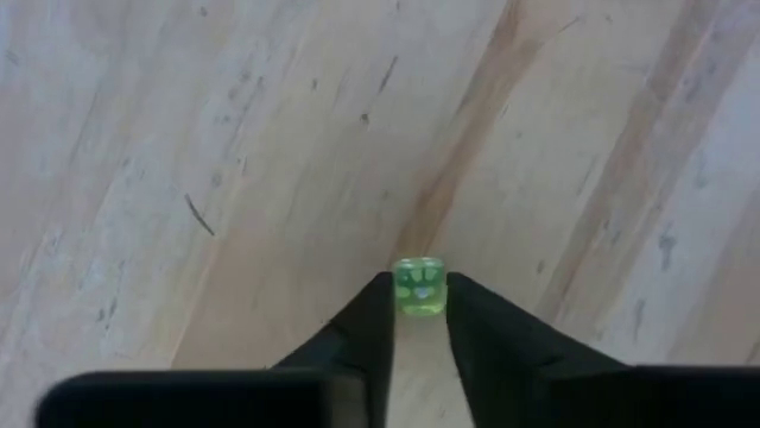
(1) What's the depth of the tiny green die at [418, 283] in this frame?
1: 0.07 meters
2: 0.11 meters
Solution: 2
